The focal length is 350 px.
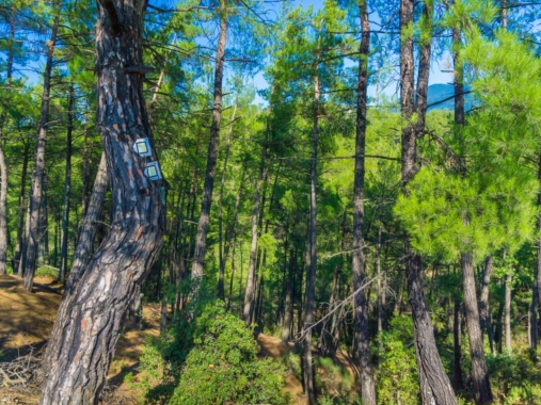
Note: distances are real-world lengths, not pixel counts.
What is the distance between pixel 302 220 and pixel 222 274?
14.9 ft

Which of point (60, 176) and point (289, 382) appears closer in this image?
point (289, 382)

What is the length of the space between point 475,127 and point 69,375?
182 inches

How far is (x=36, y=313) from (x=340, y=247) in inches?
466

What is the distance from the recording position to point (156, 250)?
3.29 meters

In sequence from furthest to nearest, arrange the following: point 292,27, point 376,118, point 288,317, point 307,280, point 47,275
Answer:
1. point 288,317
2. point 47,275
3. point 307,280
4. point 292,27
5. point 376,118

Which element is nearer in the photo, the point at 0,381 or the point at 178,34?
the point at 0,381

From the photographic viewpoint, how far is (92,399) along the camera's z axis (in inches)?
118

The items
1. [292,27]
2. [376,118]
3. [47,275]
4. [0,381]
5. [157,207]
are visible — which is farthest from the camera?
[47,275]

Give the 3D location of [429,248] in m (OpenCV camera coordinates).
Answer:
(1.82, 0.53, 3.97)

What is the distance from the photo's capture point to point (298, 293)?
85.7 ft

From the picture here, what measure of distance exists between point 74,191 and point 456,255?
21261mm

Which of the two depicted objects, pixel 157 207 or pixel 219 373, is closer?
pixel 157 207

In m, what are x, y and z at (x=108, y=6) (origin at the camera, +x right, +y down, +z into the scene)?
(-1.37, -1.66, 3.06)

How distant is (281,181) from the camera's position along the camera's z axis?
1796 centimetres

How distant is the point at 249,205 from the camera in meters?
19.7

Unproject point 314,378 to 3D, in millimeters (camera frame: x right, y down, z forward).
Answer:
(1552, 6195, 12367)

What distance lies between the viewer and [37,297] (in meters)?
10.8

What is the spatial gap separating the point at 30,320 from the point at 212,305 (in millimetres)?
6710

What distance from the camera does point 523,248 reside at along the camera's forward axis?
9.64 m

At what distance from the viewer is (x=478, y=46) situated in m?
3.69

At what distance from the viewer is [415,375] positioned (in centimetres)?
812

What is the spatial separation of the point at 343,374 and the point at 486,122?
12298 mm
